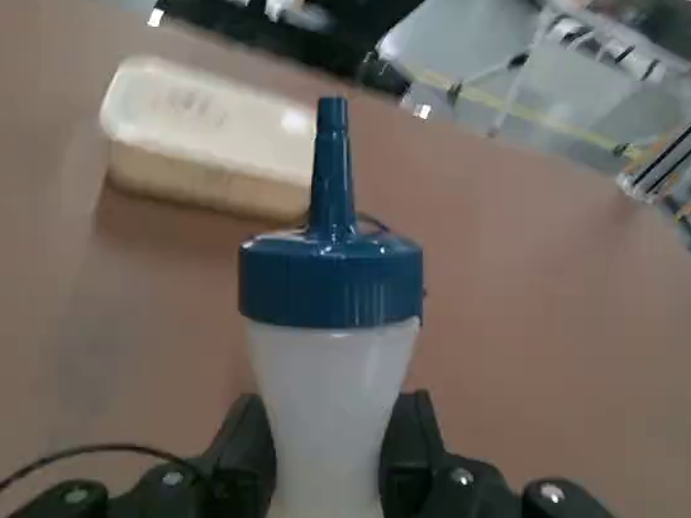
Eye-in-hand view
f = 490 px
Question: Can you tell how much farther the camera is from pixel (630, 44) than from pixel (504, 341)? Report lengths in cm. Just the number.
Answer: 165.6

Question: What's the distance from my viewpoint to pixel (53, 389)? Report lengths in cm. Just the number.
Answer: 30.7

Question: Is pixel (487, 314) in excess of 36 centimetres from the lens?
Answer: yes

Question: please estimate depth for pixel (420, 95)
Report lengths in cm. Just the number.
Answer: 269.7

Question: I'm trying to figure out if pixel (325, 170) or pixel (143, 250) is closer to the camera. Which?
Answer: pixel (325, 170)

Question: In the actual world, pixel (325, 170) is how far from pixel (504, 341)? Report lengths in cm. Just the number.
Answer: 42.1

